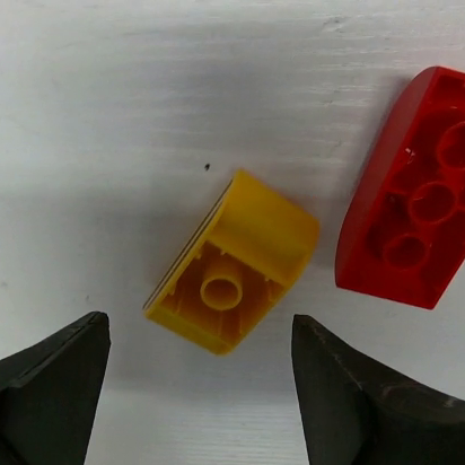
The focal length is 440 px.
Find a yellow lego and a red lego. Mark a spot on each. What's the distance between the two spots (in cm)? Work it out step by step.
Yellow lego: at (251, 248), depth: about 13.3 cm
Red lego: at (462, 132), depth: about 11.1 cm
Difference in the image plane: about 5.9 cm
Depth difference = 13.3 - 11.1 = 2.2 cm
Total distance = sqrt(difference in the image plane^2 + depth difference^2) = sqrt(5.9^2 + 2.2^2) = 6.3 cm
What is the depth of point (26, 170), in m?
0.149
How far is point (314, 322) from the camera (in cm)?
13.3
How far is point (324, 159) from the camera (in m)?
0.138
